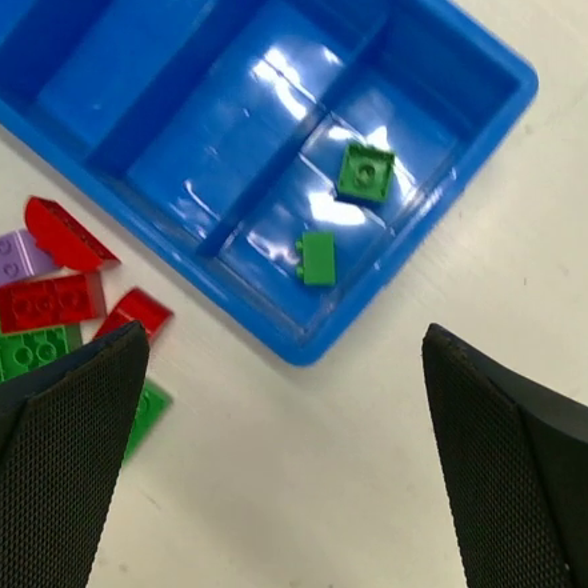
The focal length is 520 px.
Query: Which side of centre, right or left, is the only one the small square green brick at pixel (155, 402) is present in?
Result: left
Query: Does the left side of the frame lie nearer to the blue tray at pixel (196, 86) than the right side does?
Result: yes
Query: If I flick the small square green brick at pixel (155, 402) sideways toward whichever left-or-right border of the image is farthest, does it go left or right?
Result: right
